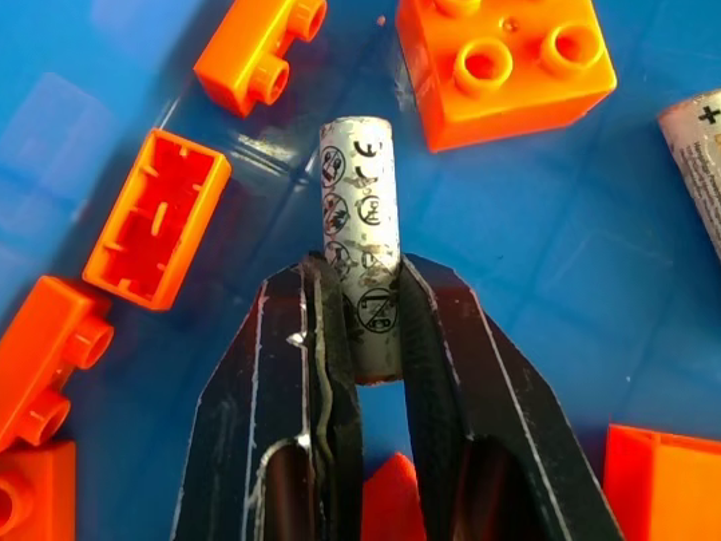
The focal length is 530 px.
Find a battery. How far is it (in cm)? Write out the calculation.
Position in the image: (361, 221)
Endpoints: (354, 116), (370, 382)
Size in the image = sqrt((370 - 354)**2 + (382 - 116)**2) = 266 px
Physical size ~ 4.7 cm
Distance from the camera = focal length * physical size / size in the image = 530 * 4.7 / 266 = 9.4 cm
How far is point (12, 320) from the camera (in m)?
0.098
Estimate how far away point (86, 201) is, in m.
0.107
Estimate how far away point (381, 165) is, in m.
0.096
